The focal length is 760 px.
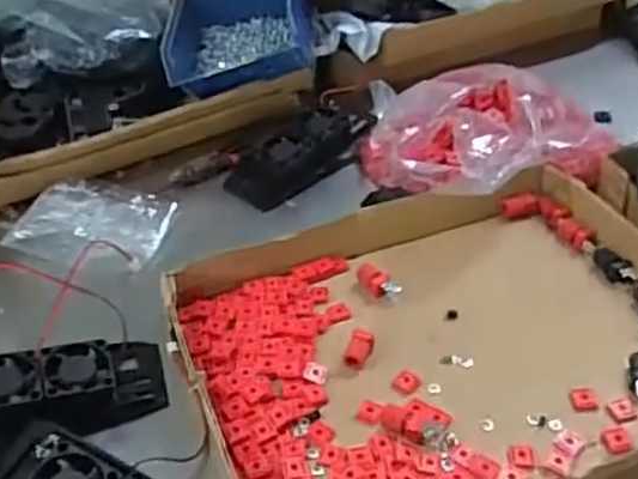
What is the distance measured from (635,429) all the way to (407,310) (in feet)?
0.51

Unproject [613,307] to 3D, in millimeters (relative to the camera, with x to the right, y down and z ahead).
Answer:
(194, 45, 509)

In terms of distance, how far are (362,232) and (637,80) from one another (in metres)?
0.50

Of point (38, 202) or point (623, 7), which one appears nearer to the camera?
point (38, 202)

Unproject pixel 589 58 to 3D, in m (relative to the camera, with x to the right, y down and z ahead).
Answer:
(0.324, -0.218, 0.922)

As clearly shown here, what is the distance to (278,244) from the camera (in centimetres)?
53.1

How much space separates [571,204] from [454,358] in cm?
16.8

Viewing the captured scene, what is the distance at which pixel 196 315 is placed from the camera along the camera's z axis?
19.71 inches

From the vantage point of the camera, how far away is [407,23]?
27.66 inches

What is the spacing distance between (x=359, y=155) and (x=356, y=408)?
0.847 ft

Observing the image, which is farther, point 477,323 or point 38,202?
point 38,202

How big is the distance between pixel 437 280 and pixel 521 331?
0.07 m

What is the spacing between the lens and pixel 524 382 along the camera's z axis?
45.9 cm

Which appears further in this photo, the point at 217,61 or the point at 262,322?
the point at 217,61

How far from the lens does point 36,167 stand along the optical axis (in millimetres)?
602

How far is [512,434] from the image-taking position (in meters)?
0.43

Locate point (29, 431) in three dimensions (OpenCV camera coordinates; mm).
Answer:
(-161, 107, 413)

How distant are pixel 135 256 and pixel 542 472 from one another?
0.31 metres

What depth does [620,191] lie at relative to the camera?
0.57 m

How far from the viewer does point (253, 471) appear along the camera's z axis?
1.338 ft

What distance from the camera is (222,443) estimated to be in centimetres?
40.7

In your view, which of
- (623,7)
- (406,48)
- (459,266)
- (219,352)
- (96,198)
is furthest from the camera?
(623,7)

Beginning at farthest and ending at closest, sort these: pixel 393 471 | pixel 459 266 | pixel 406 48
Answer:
pixel 406 48 > pixel 459 266 > pixel 393 471
